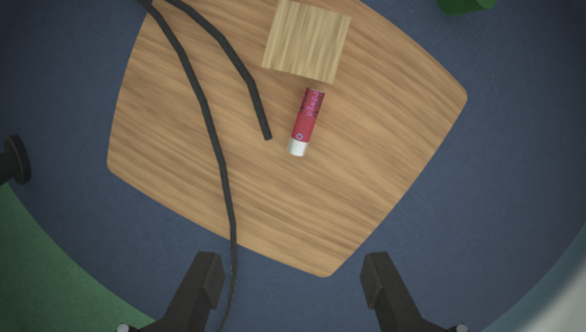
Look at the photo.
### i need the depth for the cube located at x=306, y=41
Roughly 11.4 centimetres from the viewpoint.

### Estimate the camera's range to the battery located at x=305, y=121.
16.0 centimetres from the camera.

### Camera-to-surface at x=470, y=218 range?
That's 21.3 centimetres.

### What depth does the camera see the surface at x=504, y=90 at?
Roughly 15.4 centimetres.

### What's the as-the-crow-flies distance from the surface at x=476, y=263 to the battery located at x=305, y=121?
Approximately 33.2 centimetres.

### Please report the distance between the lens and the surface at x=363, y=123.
About 17.4 centimetres.

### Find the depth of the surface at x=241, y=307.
Estimated at 27.7 centimetres.

